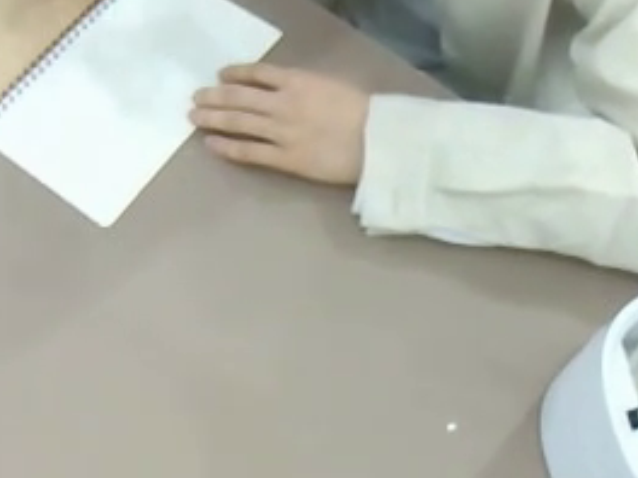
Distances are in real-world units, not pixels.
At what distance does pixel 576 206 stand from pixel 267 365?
0.756 feet

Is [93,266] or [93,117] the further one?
[93,117]

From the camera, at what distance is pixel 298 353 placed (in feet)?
1.912

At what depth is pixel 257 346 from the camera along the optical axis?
1.917ft

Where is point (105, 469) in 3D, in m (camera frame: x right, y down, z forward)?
(-0.141, 0.147, 0.549)

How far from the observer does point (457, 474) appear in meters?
0.551

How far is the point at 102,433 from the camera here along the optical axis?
55.9cm

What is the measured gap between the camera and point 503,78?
2.353ft

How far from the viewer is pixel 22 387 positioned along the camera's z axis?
56.9 cm

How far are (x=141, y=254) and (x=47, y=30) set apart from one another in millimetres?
222

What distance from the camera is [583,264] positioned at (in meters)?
0.613

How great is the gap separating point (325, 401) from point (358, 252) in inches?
4.30

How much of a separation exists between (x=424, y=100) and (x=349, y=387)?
0.673 feet

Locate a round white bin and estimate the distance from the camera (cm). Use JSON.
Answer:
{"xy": [612, 462], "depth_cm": 44.6}

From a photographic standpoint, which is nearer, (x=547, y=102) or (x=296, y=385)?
(x=296, y=385)

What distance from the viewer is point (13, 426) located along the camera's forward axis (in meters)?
0.559

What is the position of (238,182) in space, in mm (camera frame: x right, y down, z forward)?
(-58, -41, 634)
